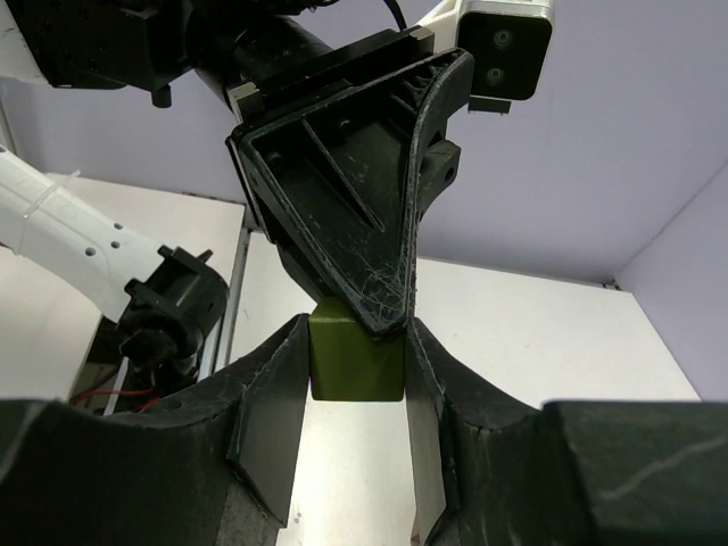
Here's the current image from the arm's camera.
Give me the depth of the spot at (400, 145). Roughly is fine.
roughly 17 cm
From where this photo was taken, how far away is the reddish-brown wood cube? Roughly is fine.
I don't see a reddish-brown wood cube.
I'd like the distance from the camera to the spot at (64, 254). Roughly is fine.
roughly 35 cm
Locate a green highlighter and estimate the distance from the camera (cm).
I can't answer that: there isn't a green highlighter in the photo.
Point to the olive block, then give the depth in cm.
(355, 366), 14 cm
